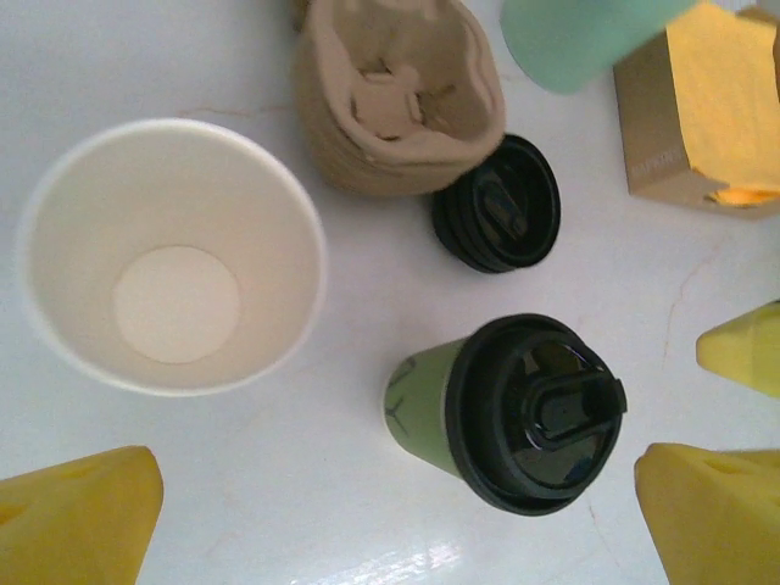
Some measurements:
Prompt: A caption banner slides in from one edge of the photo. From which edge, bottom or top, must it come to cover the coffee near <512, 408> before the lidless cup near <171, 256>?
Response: bottom

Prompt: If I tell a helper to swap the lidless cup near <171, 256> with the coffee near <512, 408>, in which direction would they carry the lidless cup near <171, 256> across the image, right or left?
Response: right

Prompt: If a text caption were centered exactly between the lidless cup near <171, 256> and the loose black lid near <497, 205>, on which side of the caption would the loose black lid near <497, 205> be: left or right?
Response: right

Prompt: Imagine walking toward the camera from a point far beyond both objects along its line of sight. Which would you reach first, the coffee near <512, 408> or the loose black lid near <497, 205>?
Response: the loose black lid

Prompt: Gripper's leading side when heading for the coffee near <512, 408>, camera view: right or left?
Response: right

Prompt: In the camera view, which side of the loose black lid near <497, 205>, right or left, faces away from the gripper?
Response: right

